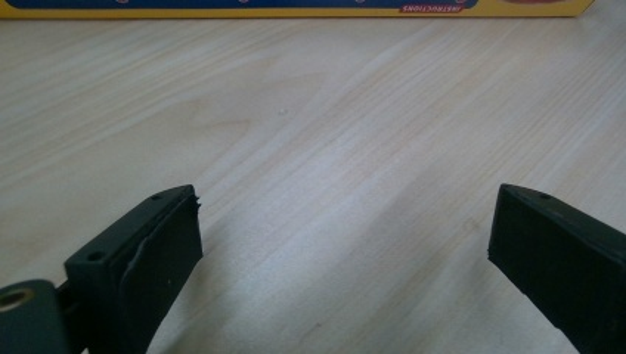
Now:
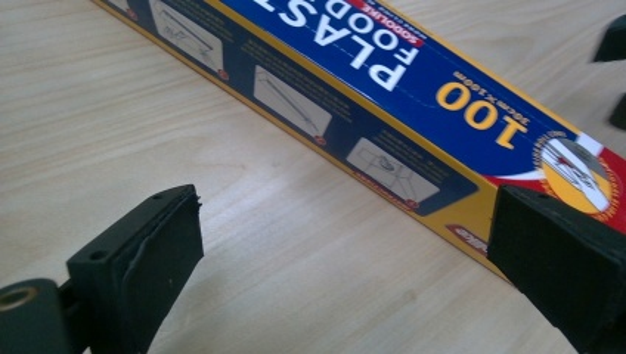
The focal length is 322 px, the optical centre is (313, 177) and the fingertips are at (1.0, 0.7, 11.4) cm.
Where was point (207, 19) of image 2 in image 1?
out of view
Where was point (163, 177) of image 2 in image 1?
[162, 147]
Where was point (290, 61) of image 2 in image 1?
out of view
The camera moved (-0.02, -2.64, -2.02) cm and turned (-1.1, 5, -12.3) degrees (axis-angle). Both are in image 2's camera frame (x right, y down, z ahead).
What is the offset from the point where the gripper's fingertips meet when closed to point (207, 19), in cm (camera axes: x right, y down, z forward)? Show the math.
Same point in image 1: out of view, so can't triangulate
Depth by eye ≈ 12.6 cm
Right of the camera = (x - centre x) * depth / focal length = (207 - 313) * 12.6 / 322 = -4.1 cm
Down from the camera = (y - centre y) * depth / focal length = (19 - 177) * 12.6 / 322 = -6.2 cm
From the fingertips = (right, down, depth) - fingertips = (-4.1, -6.2, 12.6) - (1.0, 0.7, 11.4) = (-5.1, -6.9, 1.2) cm
Between the fingers? no
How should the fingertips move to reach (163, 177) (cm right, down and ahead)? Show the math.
Same point in image 1: (162, 147)
Lens distortion: small
With the camera's turn undone = (162, 147) rotated by (1.1, -5, 12.3) degrees = (137, 103)
Shift in y = 103 - 177 = -74 px
Pixels from centre = 103 - 177 = -74 px
Depth = (focal length * move down - pixels from centre * move ahead) / shift = (322 * (-2.64) - (-74) * (-2.02)) / (-74) = (-850.08 - 149.48) / (-74) = -999.56 / (-74) = 13.5 cm
Right of the camera = (x - centre x) * depth / focal length = (163 - 313) * 13.5 / 322 = -6.3 cm
Down from the camera = (y - centre y) * depth / focal length = (177 - 177) * 13.5 / 322 = 0.0 cm
From the fingertips = (right, down, depth) - fingertips = (-6.3, 0.0, 13.5) - (1.0, 0.7, 11.4) = (-7.3, -0.7, 2.1) cm
Between the fingers? no
